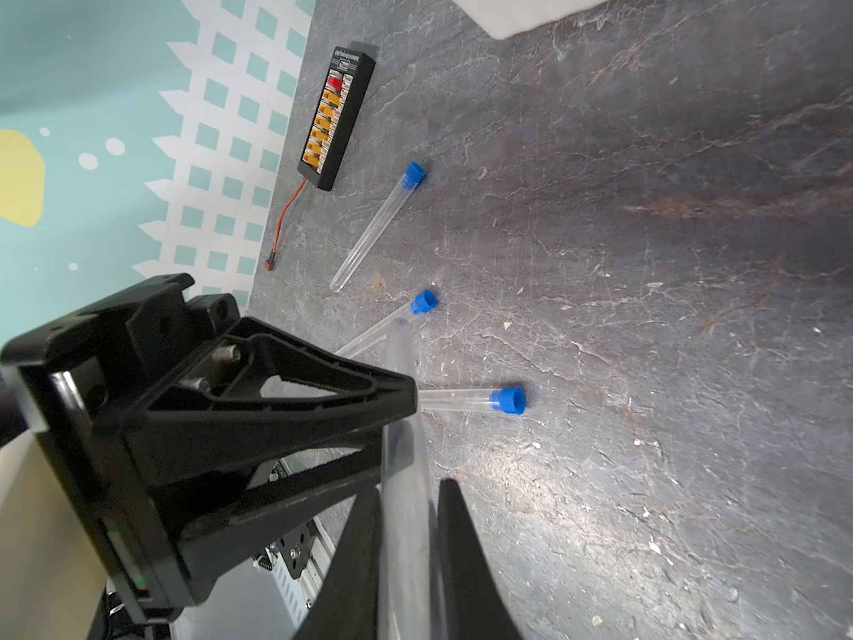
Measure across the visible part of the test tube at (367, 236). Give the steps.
Real size ≈ 16.3 cm
Edge pixels: (330, 288), (420, 166)
Apparent size = √((420 − 330)² + (288 − 166)²) = 152 px
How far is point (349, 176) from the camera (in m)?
0.41
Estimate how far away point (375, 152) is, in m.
0.38
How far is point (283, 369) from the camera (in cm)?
14.4
